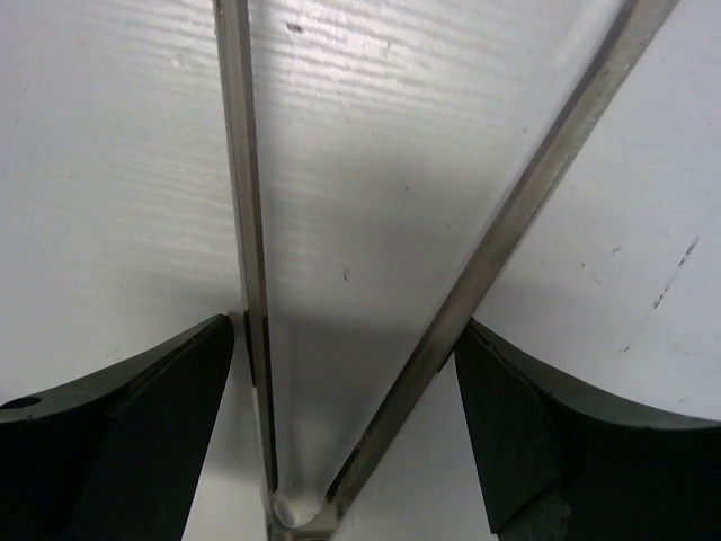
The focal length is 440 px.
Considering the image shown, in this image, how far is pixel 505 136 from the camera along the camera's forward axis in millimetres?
131

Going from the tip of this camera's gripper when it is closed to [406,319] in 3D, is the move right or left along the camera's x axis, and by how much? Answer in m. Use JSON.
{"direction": "right", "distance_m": 0.021}

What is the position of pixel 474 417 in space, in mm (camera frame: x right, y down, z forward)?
(32, 39, 122)

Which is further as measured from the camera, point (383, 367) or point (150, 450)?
point (383, 367)

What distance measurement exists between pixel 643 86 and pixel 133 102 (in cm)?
14.8

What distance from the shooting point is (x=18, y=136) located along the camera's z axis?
0.128 meters

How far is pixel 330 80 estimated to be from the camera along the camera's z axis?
0.125 m

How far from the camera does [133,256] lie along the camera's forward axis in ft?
0.458

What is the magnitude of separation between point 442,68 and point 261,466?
0.151 m

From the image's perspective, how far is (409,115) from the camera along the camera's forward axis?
0.129 m

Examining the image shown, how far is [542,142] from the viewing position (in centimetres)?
13.1

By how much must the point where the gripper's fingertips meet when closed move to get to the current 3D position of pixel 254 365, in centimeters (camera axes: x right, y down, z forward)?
(-3.1, 1.4, 0.3)

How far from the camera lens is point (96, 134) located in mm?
128

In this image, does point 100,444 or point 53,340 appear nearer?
point 100,444

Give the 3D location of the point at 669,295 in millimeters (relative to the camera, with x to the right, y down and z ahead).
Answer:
(104, 6, 148)

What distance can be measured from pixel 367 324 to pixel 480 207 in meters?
0.052

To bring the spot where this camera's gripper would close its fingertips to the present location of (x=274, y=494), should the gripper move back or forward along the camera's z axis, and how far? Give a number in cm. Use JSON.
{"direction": "forward", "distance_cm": 2.1}

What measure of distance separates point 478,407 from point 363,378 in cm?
4.8

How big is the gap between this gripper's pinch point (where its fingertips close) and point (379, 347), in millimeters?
15

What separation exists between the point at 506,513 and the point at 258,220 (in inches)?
4.05

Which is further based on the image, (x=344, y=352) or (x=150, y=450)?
(x=344, y=352)

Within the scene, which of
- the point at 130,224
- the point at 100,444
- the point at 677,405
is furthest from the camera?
the point at 677,405

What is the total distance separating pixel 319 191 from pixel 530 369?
0.078 metres

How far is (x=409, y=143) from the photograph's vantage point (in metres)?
0.131

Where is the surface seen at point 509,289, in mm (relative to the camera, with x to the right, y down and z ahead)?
(49, 4, 145)

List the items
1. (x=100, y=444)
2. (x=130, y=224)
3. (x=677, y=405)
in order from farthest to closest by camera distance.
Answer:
(x=677, y=405), (x=130, y=224), (x=100, y=444)

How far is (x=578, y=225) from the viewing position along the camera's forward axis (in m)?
0.140
